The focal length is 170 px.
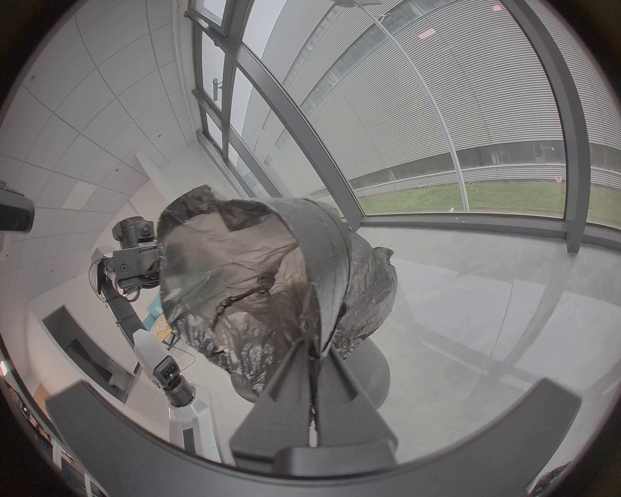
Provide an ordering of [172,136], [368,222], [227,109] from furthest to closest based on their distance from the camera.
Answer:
1. [172,136]
2. [227,109]
3. [368,222]

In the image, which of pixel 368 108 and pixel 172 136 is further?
pixel 172 136

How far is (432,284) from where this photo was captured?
651 mm

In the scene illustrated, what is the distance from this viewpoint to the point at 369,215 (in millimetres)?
1436

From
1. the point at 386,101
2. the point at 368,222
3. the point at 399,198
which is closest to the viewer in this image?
the point at 386,101

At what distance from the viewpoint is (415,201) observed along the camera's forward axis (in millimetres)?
992

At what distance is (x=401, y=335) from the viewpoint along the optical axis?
1.891 feet

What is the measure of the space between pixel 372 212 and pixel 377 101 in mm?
883

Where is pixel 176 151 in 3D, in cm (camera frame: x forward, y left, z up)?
(264.2, 281.5, 205.8)

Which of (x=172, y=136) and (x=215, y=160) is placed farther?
(x=215, y=160)

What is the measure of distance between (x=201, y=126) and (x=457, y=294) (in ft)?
14.527

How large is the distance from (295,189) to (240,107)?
1.203 m

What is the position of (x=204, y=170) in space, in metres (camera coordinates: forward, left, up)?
(3.109, 2.308, 1.728)

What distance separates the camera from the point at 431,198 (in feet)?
2.864

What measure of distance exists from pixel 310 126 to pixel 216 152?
3.017 meters

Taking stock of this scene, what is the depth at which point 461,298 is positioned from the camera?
514mm

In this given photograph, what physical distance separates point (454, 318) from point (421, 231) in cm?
62.2

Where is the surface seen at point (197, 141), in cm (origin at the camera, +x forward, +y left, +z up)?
(292.4, 253.0, 242.4)

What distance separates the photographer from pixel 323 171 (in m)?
1.231

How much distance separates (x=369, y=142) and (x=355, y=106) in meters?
0.239

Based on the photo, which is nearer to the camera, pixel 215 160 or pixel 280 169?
pixel 280 169

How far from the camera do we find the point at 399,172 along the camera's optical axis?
919 mm

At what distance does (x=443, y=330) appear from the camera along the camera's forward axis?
1.577 ft
